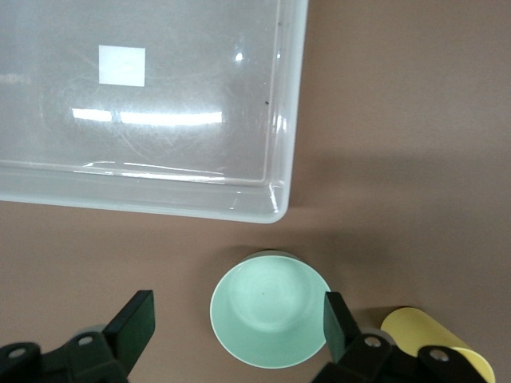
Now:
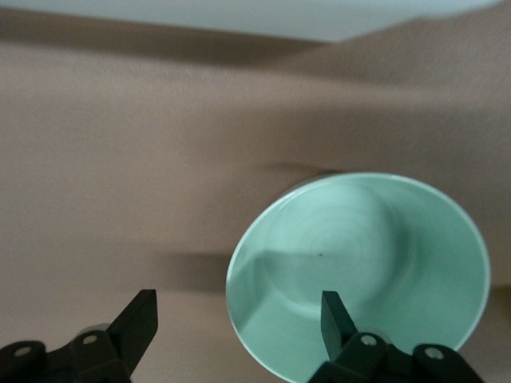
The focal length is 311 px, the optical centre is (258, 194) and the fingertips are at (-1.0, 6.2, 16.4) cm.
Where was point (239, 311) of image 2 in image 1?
[218, 325]
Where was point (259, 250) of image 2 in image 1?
[229, 291]
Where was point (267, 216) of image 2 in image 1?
[232, 273]
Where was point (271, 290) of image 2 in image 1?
[236, 313]
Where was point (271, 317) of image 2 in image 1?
[236, 329]
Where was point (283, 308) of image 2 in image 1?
[242, 324]
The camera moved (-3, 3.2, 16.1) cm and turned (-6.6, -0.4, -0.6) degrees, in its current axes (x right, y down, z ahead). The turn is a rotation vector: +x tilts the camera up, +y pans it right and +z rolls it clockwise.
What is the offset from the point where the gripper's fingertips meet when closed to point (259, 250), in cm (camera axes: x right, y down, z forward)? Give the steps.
Same point in image 1: (229, 291)
Lens distortion: small
With the camera's turn undone = (229, 291) rotated by (6.6, 0.4, 0.6) degrees = (231, 253)
Parallax in x = 231 − 259 = -28 px
Pixels from centre = 231 − 258 = -27 px
Depth = (focal length × move right − pixels from centre × move ahead) / parallax = (311 × (-3) − (-27) × 16.1) / (-28) = (-933 − (-434.7)) / (-28) = -498.3 / (-28) = 17.8 cm
Right of the camera = (x − centre x) × depth / focal length = (259 − 258) × 17.8 / 311 = 0.1 cm
Down from the camera = (y − centre y) × depth / focal length = (250 − 194) × 17.8 / 311 = 3.2 cm
Offset = (right, down, depth) − fingertips = (0.1, 3.2, 17.8) − (-1.0, 6.2, 16.4) = (1.1, -3.0, 1.4) cm
Is that point where the fingertips would close? no
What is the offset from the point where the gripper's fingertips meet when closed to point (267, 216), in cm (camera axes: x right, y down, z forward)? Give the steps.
Same point in image 1: (232, 273)
Lens distortion: small
With the camera's turn undone = (232, 273) rotated by (6.6, 0.4, 0.6) degrees = (234, 235)
Parallax in x = 234 − 267 = -33 px
Pixels from centre = 234 − 258 = -24 px
Depth = (focal length × move right − pixels from centre × move ahead) / parallax = (311 × (-3) − (-24) × 16.1) / (-33) = (-933 − (-386.4)) / (-33) = -546.6 / (-33) = 16.6 cm
Right of the camera = (x − centre x) × depth / focal length = (267 − 258) × 16.6 / 311 = 0.5 cm
Down from the camera = (y − centre y) × depth / focal length = (216 − 194) × 16.6 / 311 = 1.2 cm
Offset = (right, down, depth) − fingertips = (0.5, 1.2, 16.6) − (-1.0, 6.2, 16.4) = (1.5, -5.0, 0.2) cm
Is that point where the fingertips would close? no
